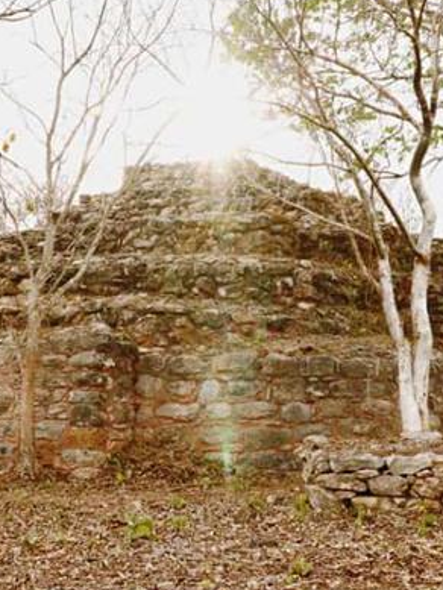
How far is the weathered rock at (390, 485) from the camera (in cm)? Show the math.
Opposite edges: (367, 483), (408, 487)
True size ≈ 37.6 cm
Size in the image = √((408 - 367)² + (487 - 483)²) = 41 px
Focal length ≈ 620 px
Distance = focal length · true size / size in the image = 620 · 37.6 / 41 = 568.6 cm
